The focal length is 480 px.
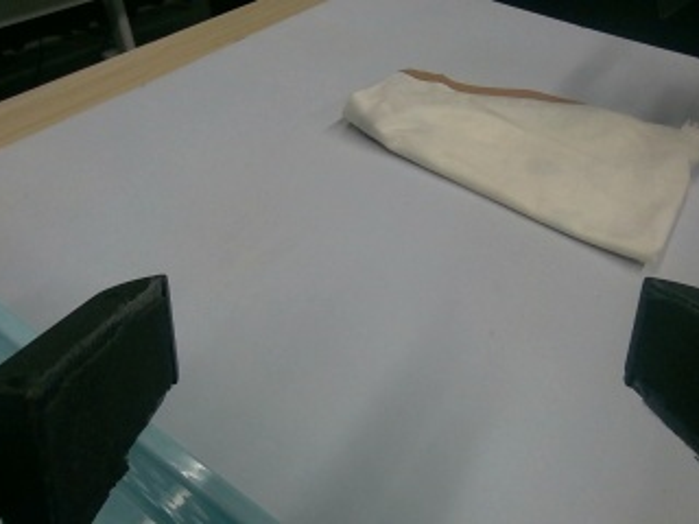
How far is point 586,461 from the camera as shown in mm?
203

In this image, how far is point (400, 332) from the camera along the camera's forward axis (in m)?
0.241

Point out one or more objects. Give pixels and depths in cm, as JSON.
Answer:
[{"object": "garment", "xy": [534, 153], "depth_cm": 34.2}]

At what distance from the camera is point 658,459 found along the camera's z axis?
0.672 feet

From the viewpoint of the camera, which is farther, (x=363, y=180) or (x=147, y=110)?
(x=147, y=110)

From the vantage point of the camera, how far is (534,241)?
290mm

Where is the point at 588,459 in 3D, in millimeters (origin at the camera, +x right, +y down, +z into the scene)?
(104, 86, 203)

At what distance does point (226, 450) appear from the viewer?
19.9cm

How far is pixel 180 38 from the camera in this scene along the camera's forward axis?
493 millimetres

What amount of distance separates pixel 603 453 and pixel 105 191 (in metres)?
0.311

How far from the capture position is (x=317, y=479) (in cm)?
19.2

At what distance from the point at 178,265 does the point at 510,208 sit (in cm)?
20.8

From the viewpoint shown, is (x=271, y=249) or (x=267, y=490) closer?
(x=267, y=490)

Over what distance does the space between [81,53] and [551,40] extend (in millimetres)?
1848

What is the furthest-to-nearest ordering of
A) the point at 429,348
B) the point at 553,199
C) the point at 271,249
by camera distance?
the point at 553,199
the point at 271,249
the point at 429,348

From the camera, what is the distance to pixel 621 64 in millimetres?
465

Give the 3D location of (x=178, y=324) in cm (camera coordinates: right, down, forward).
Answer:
(-8.6, 3.1, 23.8)
